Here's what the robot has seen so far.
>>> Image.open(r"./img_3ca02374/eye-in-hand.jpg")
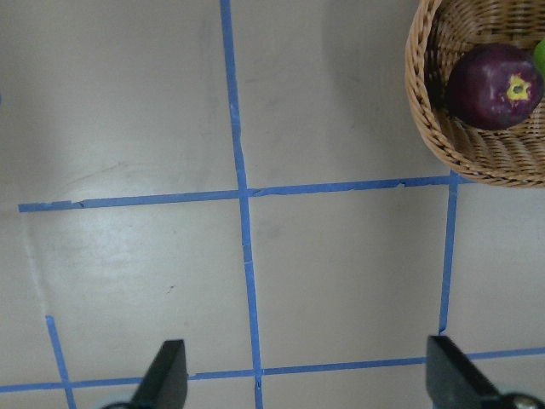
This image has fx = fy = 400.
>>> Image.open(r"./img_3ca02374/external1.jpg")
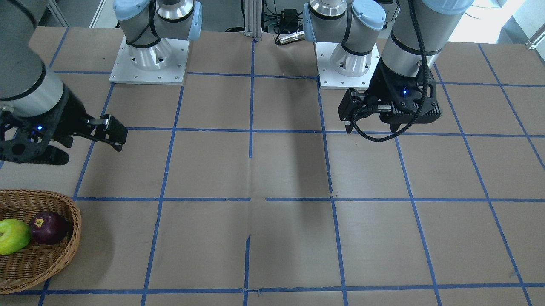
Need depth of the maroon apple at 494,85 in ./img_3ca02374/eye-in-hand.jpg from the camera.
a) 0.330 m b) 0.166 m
a
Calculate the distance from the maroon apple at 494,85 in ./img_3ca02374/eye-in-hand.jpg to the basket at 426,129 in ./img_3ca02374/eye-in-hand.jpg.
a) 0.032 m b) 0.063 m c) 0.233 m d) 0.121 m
b
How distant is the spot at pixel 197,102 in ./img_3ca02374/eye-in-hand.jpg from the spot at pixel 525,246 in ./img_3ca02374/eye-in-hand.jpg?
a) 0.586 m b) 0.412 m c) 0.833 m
b
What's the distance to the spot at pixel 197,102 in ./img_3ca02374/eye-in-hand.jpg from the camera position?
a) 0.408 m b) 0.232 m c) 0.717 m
a
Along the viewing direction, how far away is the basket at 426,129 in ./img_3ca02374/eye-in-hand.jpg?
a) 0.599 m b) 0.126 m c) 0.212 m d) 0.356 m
d
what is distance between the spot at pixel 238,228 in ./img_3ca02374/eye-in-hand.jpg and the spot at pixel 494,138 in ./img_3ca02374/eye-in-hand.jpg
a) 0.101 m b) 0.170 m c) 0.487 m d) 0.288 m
d
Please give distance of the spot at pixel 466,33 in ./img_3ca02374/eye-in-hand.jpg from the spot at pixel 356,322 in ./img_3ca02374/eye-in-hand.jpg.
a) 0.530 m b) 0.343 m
b
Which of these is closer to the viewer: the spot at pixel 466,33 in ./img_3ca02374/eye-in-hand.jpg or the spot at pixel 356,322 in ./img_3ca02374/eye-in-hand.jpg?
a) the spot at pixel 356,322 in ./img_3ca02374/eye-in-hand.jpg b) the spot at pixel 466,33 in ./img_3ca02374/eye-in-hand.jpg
b
